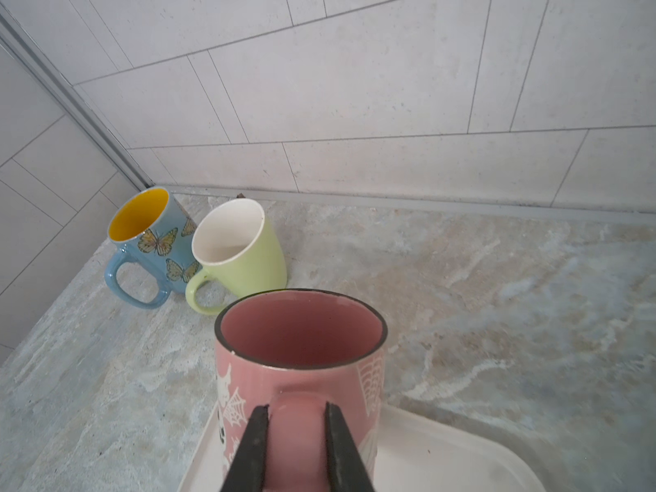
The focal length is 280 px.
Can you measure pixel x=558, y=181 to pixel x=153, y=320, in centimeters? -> About 52.2 cm
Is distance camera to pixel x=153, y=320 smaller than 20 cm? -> Nope
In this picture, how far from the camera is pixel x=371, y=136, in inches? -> About 14.3 in
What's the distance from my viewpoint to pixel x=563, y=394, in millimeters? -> About 230 mm
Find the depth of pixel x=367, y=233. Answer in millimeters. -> About 366 mm
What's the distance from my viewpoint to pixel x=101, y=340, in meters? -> About 0.360 m
